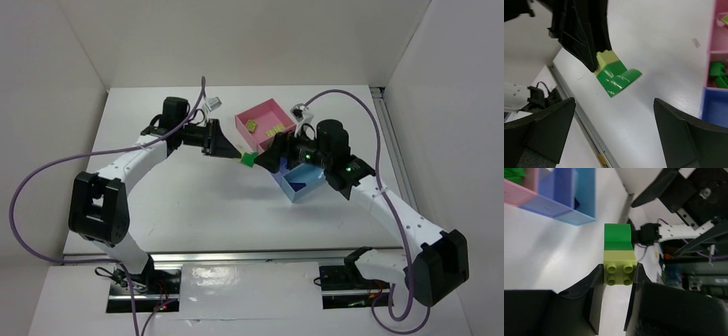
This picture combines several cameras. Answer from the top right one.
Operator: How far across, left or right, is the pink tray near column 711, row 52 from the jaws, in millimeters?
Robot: right 184 millimeters
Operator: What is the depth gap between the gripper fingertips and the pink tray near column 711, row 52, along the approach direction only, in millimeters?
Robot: 135 millimeters
